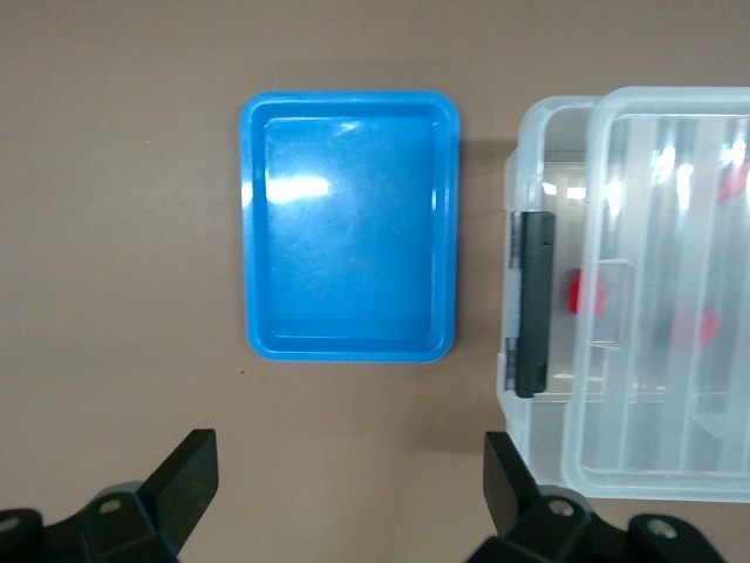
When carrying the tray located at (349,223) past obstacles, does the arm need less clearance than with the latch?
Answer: no
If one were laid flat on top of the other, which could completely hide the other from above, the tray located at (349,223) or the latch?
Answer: the tray
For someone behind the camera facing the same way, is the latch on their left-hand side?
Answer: no
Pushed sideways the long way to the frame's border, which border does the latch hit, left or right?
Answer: left
